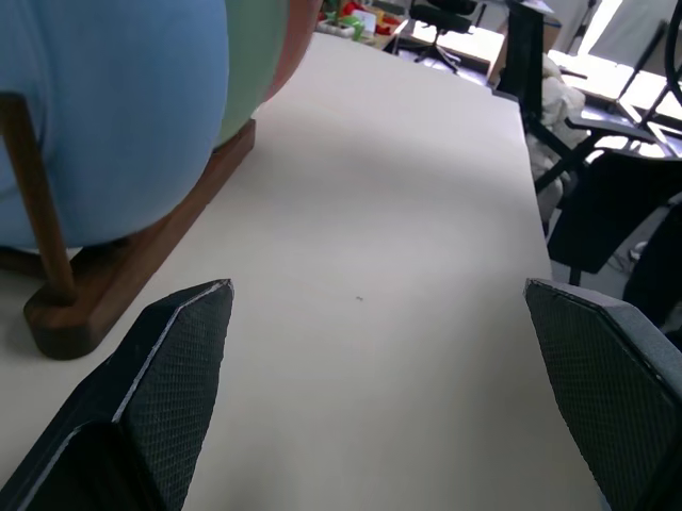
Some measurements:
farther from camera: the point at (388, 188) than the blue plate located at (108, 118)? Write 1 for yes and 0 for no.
1
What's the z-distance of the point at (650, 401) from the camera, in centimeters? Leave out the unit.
6.1
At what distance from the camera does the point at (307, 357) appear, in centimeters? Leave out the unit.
16.8
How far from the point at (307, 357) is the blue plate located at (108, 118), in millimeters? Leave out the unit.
108
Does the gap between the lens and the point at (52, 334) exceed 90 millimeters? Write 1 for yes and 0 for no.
1
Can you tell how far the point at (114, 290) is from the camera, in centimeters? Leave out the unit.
15.3
